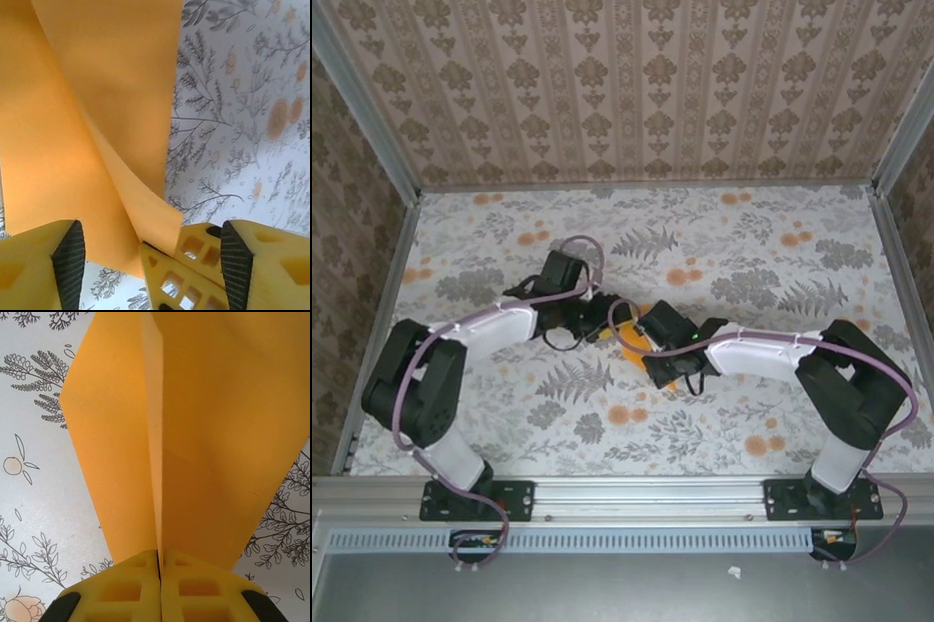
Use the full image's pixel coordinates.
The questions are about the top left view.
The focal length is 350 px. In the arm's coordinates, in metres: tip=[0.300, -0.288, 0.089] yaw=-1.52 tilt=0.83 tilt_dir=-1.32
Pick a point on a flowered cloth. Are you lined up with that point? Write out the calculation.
Flowered cloth: pixel (262, 70)
Going straight down, the gripper lands at: (22, 158)
Offset right in the picture ≈ 0.201 m
Offset up in the picture ≈ 0.004 m
Picture right, in the arm's axes = (cos(yaw), sin(yaw)) = (cos(-1.52), sin(-1.52)) = (0.051, -0.999)
Picture up, in the arm's axes = (-sin(yaw), cos(yaw)) = (0.999, 0.051)
Move = offset right * picture right + offset up * picture up = 0.201 * (0.051, -0.999) + 0.004 * (0.999, 0.051) = (0.014, -0.201) m
Target = tip + move = (0.300, -0.288) + (0.014, -0.201) = (0.314, -0.489) m
Length of the move = sqrt(0.014^2 + (-0.201)^2) = 0.201 m
Lined up (within 0.02 m)? 0.201 >= 0.02, so no
